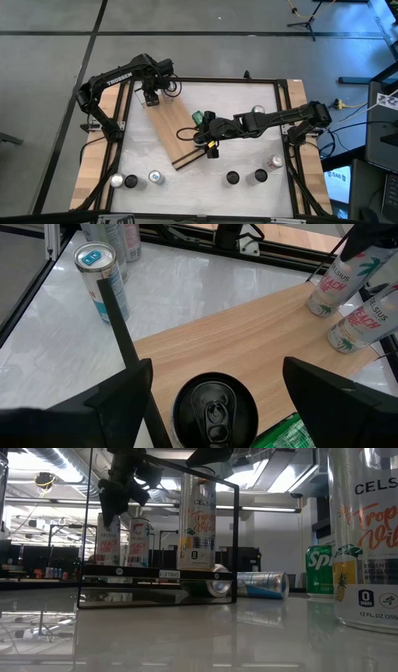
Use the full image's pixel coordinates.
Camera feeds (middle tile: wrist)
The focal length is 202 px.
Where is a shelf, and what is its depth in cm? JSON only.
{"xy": [249, 354], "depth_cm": 33.2}
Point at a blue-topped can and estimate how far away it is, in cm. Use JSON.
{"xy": [94, 268], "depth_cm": 25.2}
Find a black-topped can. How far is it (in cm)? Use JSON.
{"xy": [214, 407], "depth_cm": 13.0}
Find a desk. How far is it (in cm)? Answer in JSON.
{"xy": [56, 354], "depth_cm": 32.8}
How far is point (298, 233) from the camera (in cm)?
61.2
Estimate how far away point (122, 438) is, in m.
0.072
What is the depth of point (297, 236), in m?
0.605
